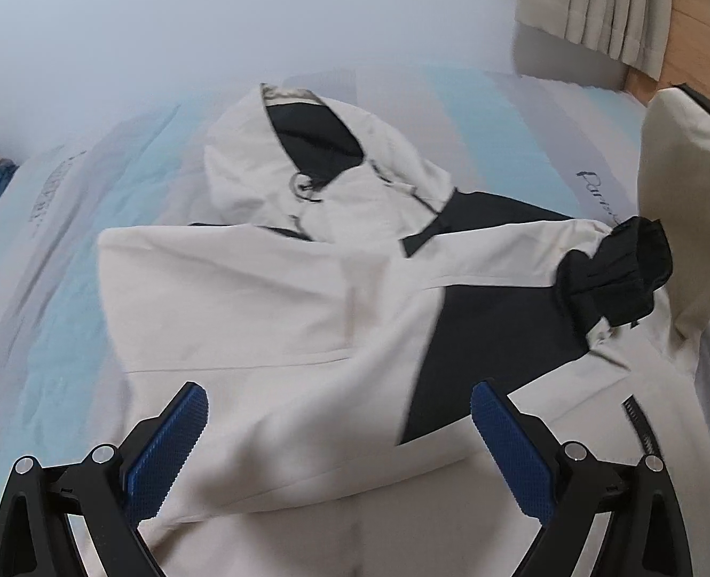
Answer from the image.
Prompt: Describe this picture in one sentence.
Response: A white and black hooded jacket lies partly folded on a bed with striped pastel bedding, with two blue-padded gripper fingers in the foreground.

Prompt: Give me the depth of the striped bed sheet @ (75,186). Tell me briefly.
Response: Roughly 436 mm.

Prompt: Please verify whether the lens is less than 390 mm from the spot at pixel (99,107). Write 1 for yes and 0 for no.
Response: 0

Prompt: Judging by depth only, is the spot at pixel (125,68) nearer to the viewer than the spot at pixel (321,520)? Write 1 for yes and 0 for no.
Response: 0

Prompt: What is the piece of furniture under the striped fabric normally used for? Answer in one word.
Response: Sleeping

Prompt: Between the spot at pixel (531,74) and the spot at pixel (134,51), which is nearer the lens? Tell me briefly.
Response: The closer one is the spot at pixel (134,51).

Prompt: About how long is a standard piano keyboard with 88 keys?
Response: A standard 88-key piano keyboard is about 1.2 metres long.

